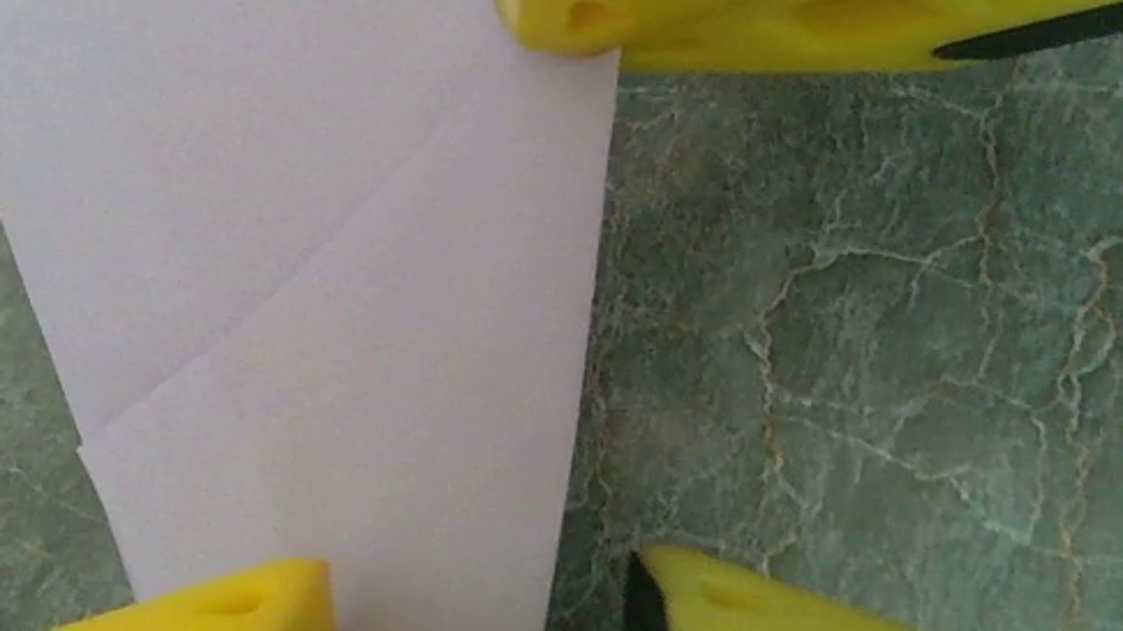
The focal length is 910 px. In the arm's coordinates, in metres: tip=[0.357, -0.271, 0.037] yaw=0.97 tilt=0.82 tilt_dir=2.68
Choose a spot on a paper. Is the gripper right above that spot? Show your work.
Paper: pixel (301, 202)
Going straight down, the gripper lands at: (488, 599)
Error right in the image ≈ -0.027 m
Error up in the image ≈ 0.054 m
Image right, in the arm's axes = (cos(yaw), sin(yaw)) = (cos(0.97), sin(0.97)) = (0.565, 0.825)
Image up, in the arm's axes = (-sin(yaw), cos(yaw)) = (-0.825, 0.565)
Move = error right × image right + error up × image up = -0.027 × (0.565, 0.825) + 0.054 × (-0.825, 0.565) = (-0.060, 0.008) m
New position = tip + move = (0.357, -0.271) + (-0.060, 0.008) = (0.297, -0.263) m
Length of the move = √((-0.060)² + 0.008²) = 0.061 m
Lined up (within 0.02 m)? 0.061 ≥ 0.02, so no
